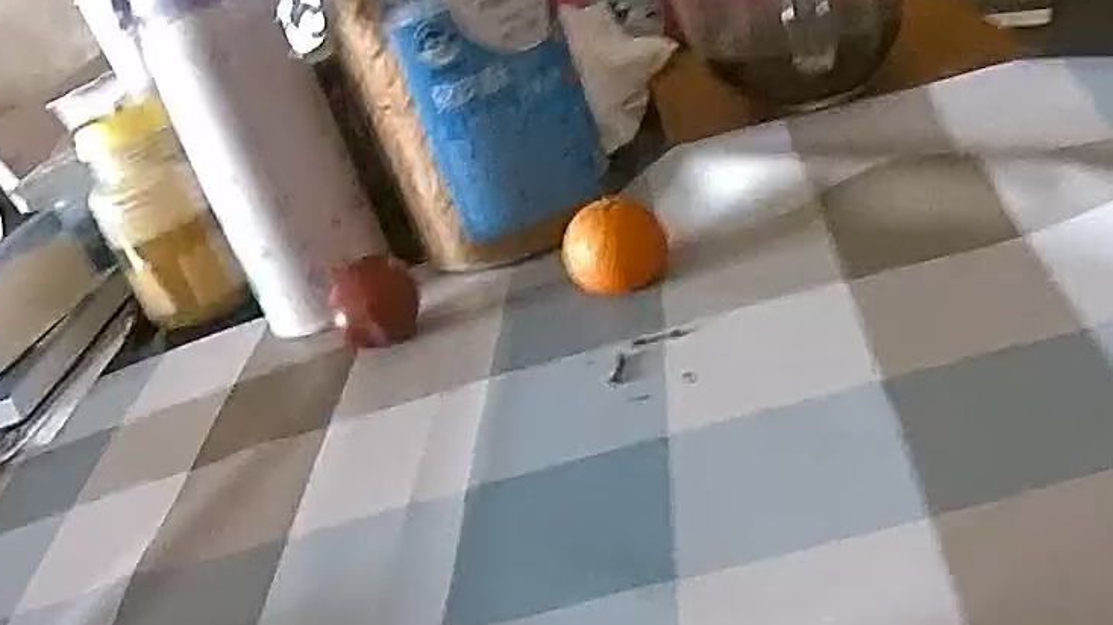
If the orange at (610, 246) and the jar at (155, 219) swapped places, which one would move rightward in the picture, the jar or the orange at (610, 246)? the jar
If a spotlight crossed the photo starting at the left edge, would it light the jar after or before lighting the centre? before
